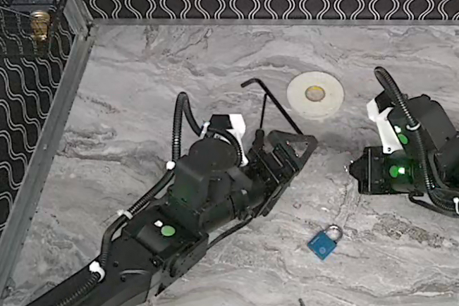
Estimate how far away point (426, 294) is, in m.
0.850
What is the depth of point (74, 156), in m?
1.006
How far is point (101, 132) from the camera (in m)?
1.041
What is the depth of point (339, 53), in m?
1.166
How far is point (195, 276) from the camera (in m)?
0.863
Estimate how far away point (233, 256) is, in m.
0.888
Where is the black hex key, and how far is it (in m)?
(255, 80), 1.116 m
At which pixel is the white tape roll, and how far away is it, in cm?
(316, 96), 109.1 cm
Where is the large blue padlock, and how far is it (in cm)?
(325, 242), 88.3 cm
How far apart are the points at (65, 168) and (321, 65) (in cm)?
54.9
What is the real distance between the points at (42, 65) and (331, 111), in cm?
61.2
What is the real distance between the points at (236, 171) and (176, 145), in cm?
7.4
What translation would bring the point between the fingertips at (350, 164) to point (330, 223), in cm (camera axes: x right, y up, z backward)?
-2.6, -11.8, -9.7
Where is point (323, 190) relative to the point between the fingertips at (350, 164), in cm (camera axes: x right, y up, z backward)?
-3.6, -6.9, -13.9
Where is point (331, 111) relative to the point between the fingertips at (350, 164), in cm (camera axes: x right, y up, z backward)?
-1.9, 6.9, -23.4
